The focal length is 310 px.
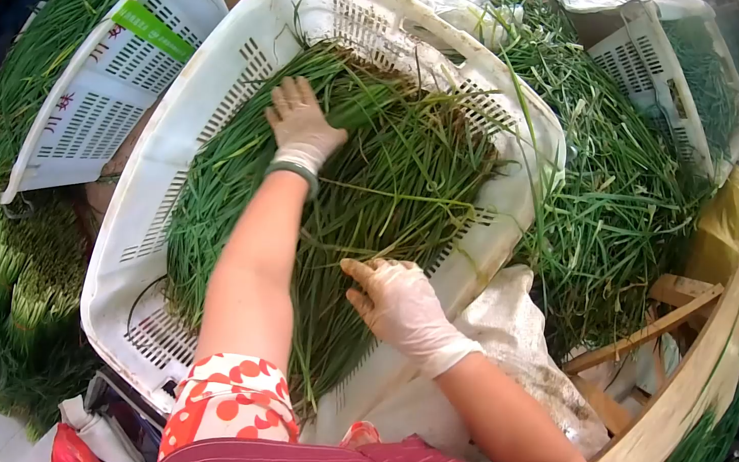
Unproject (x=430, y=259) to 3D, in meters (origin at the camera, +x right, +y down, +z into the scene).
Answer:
(0.095, 0.044, 0.481)

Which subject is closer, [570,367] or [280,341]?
[280,341]

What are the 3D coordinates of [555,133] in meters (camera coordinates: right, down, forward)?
(0.237, -0.130, 0.337)

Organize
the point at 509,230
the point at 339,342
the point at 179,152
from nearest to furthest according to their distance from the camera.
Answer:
1. the point at 509,230
2. the point at 179,152
3. the point at 339,342

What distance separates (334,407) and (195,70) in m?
0.527

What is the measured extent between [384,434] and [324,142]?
0.372 metres

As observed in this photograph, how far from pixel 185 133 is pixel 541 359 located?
0.535 metres

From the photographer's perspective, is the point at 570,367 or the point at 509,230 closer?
the point at 509,230

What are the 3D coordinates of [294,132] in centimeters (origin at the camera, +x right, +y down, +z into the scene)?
(-9.9, -13.1, 39.3)

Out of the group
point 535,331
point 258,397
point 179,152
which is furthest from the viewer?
point 179,152

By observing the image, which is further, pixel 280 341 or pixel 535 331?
pixel 535 331

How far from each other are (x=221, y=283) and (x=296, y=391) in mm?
369

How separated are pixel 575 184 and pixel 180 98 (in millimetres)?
584

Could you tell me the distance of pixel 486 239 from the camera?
37.0 centimetres

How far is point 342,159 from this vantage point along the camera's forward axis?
469mm

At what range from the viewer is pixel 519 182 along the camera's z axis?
38.7cm

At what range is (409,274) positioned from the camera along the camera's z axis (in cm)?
30.7

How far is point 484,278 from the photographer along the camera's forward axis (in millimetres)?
349

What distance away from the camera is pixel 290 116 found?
407 mm

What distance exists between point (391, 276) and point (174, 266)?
441mm

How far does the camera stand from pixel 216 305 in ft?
0.720

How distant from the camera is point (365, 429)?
0.810 feet

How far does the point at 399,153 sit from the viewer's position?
1.474ft
